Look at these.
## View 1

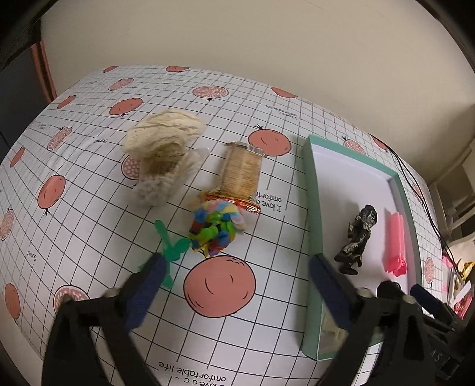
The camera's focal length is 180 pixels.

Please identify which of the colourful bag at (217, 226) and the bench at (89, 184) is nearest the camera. The colourful bag
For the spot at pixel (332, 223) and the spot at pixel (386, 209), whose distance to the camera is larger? The spot at pixel (386, 209)
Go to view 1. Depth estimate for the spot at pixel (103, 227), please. Approximately 17.1 centimeters
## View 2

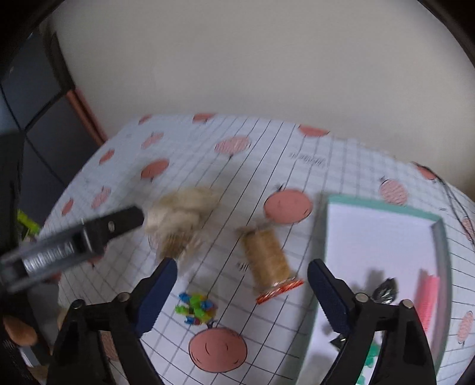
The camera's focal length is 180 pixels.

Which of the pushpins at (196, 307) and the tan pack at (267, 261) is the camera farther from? The tan pack
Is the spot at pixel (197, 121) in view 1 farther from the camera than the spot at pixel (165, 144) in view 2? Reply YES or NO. NO
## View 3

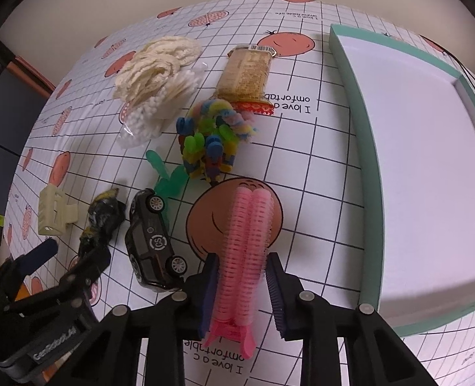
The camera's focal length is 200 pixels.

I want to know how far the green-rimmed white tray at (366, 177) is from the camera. Approximately 12.0 centimeters
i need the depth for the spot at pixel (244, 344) Approximately 9.8 centimeters
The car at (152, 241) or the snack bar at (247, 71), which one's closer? The car
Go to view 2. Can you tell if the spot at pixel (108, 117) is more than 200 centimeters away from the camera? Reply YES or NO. NO
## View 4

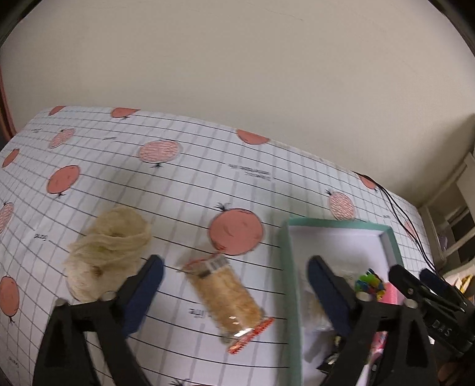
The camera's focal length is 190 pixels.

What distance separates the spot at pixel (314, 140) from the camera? Approximately 40.8 centimeters
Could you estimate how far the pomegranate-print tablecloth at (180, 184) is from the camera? Approximately 25.5 centimeters
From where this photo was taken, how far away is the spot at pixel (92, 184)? Approximately 22.1 centimeters
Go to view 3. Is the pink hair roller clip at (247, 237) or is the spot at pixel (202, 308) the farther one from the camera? The pink hair roller clip at (247, 237)
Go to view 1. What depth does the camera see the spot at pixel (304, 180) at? Approximately 24.7 centimeters
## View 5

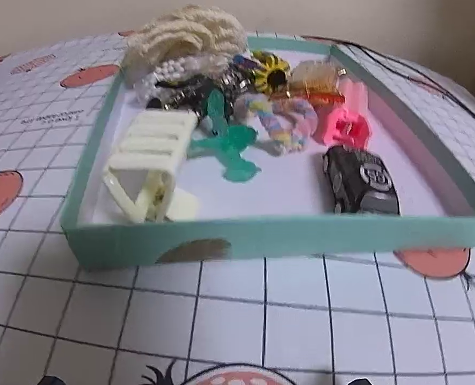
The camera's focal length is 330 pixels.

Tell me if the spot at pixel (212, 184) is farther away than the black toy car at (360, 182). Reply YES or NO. YES
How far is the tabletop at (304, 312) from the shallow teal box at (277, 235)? Approximately 3.6 centimeters
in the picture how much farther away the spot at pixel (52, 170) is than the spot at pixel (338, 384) Approximately 9.4 centimeters
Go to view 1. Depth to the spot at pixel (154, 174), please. Approximately 17.1 centimeters
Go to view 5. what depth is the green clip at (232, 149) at Approximately 20.0 centimeters
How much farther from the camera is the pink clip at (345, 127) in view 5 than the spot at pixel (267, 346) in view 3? 12.0 centimeters
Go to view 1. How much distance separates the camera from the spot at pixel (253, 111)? Approximately 31.1 centimeters
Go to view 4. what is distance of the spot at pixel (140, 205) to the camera Approximately 22.0 centimeters
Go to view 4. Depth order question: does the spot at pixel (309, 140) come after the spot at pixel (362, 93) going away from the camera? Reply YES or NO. YES
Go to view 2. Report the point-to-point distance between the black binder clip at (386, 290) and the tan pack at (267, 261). Approximately 14.8 centimeters
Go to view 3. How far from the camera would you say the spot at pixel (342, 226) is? Approximately 12.4 centimeters
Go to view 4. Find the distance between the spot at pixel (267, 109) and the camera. Approximately 37.6 centimeters
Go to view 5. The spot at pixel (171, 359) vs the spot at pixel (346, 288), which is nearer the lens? The spot at pixel (171, 359)
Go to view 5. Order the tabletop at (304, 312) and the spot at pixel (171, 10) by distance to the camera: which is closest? The tabletop at (304, 312)
